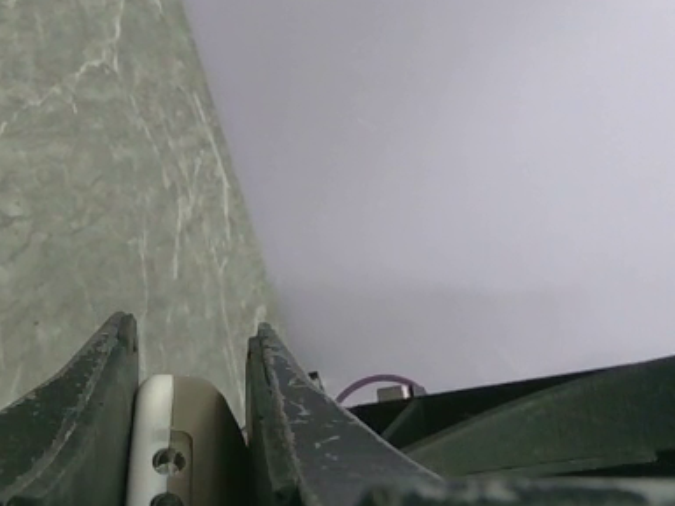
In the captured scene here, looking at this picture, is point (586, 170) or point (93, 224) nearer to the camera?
point (93, 224)

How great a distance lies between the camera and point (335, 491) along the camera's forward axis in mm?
73

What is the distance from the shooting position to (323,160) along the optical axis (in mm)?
791

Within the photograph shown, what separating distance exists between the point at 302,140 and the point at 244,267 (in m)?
0.15

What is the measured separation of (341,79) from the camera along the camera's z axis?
0.78 metres

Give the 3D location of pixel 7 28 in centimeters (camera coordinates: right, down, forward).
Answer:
(-22.2, -15.2, 48.2)

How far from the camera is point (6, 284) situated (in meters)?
0.41

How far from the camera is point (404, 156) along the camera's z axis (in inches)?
30.29

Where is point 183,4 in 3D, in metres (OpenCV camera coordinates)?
(-0.163, -0.261, 0.776)

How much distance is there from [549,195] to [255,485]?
2.166 ft

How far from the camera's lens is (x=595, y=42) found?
28.15 inches

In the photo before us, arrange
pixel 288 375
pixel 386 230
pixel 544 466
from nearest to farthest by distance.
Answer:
pixel 288 375 → pixel 544 466 → pixel 386 230

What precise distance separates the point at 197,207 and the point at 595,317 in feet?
1.25

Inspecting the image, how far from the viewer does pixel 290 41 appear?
787 millimetres

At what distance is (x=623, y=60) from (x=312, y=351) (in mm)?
407

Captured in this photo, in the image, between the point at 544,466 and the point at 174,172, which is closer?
the point at 544,466

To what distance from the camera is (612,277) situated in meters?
0.73

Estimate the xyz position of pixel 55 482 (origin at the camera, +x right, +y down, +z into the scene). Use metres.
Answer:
(-0.027, 0.022, 0.071)

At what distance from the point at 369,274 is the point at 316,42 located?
0.24 meters

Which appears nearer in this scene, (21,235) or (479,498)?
(479,498)

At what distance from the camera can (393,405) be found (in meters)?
0.23

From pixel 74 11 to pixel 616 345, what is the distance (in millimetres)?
561

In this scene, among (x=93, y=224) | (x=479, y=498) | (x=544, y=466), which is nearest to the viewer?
(x=479, y=498)
